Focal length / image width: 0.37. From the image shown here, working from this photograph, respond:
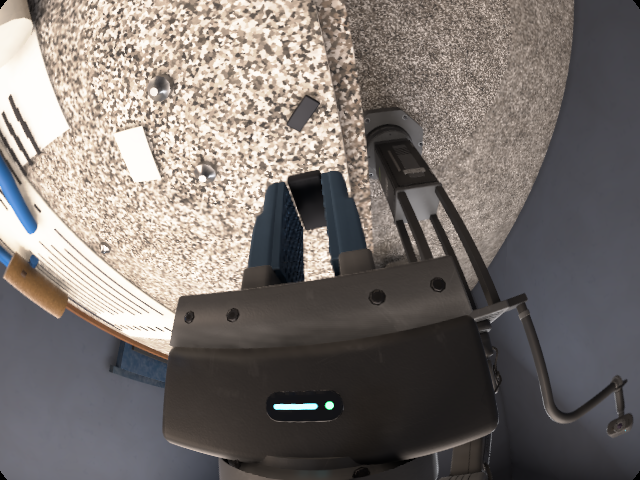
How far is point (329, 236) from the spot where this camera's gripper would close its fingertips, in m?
0.047

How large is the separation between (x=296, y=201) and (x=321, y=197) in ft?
0.045

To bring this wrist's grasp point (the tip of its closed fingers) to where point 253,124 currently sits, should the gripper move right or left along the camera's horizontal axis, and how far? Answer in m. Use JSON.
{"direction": "left", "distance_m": 0.066}

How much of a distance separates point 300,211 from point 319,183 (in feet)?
0.072

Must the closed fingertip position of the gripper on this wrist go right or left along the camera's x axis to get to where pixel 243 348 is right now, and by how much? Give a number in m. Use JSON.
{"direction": "left", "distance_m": 0.017}

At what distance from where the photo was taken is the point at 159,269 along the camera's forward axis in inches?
16.94

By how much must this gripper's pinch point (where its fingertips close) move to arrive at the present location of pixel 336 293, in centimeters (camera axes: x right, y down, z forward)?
(0.9, 3.5, -6.4)

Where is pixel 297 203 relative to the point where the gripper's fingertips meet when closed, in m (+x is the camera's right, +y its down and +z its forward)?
(-0.007, 0.000, -0.001)

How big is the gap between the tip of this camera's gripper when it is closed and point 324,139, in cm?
15.1

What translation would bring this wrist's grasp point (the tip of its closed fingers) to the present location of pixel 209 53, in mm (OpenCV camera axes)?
(-100, -156, 29)

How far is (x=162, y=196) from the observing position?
0.287 metres

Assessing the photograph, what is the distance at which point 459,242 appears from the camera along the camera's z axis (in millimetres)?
1760

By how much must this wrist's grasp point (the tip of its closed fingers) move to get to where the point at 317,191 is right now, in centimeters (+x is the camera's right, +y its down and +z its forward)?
(0.4, -0.5, -0.7)

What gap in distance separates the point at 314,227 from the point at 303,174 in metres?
0.038

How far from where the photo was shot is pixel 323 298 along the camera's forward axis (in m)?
0.065

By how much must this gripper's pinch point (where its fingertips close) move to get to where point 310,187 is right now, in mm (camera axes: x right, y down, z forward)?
(0, -7, -9)

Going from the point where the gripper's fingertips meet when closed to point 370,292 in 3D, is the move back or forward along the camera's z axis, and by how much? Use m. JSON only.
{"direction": "back", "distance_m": 0.066}

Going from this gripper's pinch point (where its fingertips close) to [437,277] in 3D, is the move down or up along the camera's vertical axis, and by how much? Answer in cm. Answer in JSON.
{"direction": "down", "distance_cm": 3.1}

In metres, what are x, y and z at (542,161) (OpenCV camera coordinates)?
(1.576, -0.556, 1.092)

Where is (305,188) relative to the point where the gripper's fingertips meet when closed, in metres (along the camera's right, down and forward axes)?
(-0.003, -0.006, -0.009)
